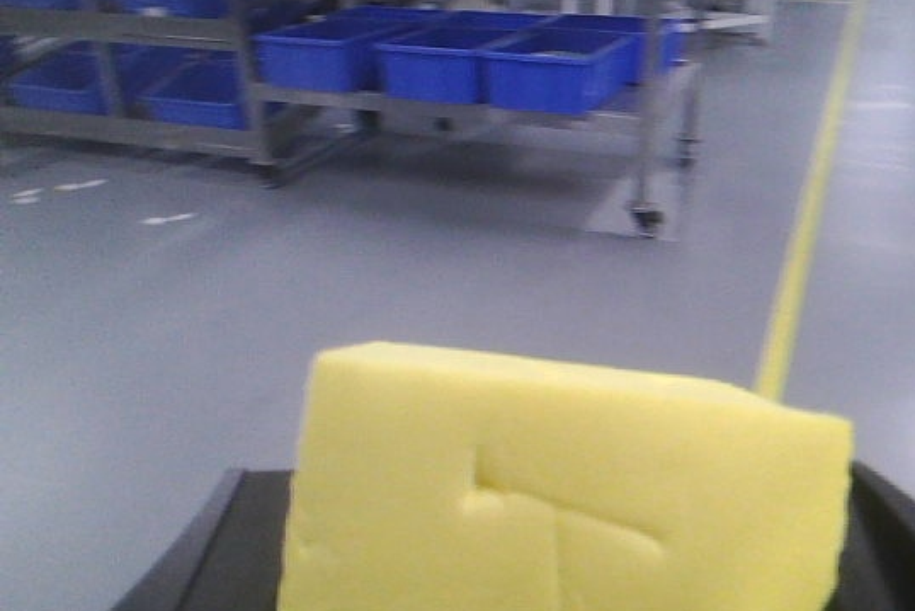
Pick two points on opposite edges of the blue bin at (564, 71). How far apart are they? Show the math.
Actual span ≈ 41.3 cm
Edge pixels: (488, 66), (623, 75)
Span in the image = sqrt((623 - 488)^2 + (75 - 66)^2) = 135 px
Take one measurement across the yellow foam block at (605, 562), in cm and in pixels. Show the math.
Actual span ≈ 5.7 cm
Edge pixels: (288, 532), (833, 585)
Span in the image = sqrt((833 - 288)^2 + (585 - 532)^2) = 548 px
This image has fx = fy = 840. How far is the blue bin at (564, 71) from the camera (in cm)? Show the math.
Depth = focal length * actual span / span in the image = 840 * 41.3 / 135 = 257.0 cm
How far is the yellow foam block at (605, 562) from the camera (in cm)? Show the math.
Depth = focal length * actual span / span in the image = 840 * 5.7 / 548 = 8.7 cm
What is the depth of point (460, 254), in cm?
257.2
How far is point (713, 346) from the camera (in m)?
2.078
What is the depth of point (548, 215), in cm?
280.3
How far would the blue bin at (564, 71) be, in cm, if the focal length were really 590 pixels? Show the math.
Depth = focal length * actual span / span in the image = 590 * 41.3 / 135 = 180.5 cm
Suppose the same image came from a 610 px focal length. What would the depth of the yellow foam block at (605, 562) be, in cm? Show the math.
Depth = focal length * actual span / span in the image = 610 * 5.7 / 548 = 6.3 cm
